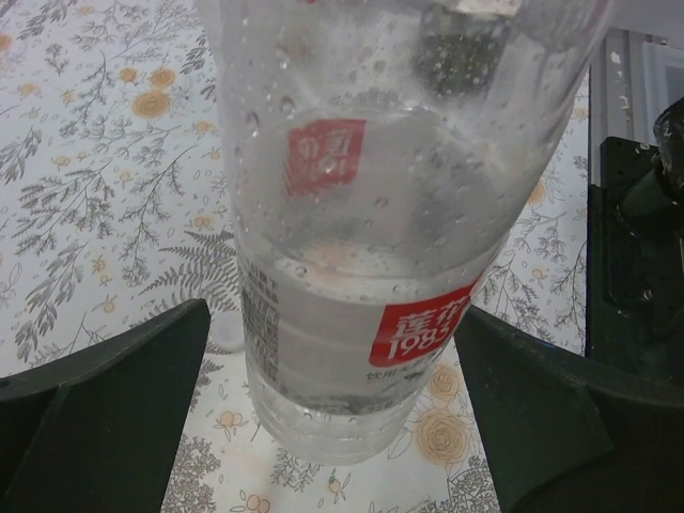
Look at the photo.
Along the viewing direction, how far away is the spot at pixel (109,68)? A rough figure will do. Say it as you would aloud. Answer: Forty-seven centimetres.
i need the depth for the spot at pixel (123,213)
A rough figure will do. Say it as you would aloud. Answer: Thirty-nine centimetres.
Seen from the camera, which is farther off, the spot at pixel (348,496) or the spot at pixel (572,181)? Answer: The spot at pixel (572,181).
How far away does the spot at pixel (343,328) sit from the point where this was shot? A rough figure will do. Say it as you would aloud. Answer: Nine centimetres.
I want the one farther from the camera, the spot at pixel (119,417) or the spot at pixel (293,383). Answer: The spot at pixel (293,383).
